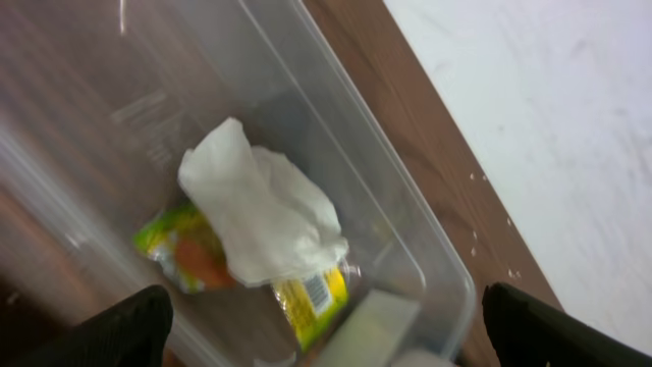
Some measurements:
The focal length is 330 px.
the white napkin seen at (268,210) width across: 6.7 cm
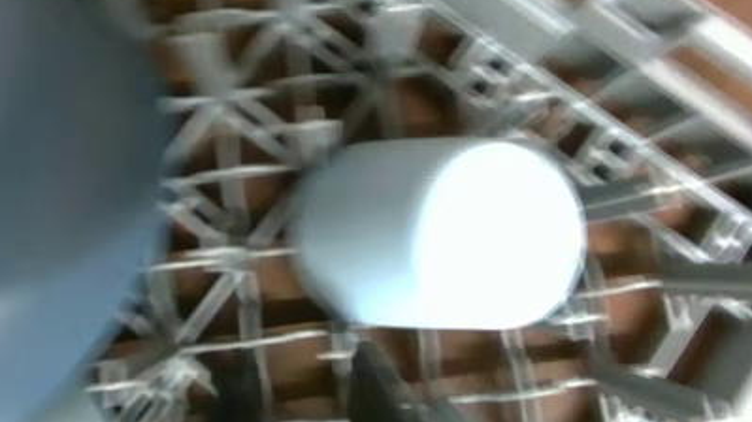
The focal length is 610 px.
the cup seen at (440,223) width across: 6.2 cm
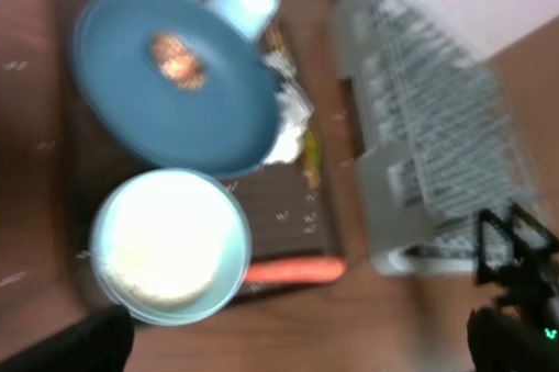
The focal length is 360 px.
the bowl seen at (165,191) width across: 12.3 cm
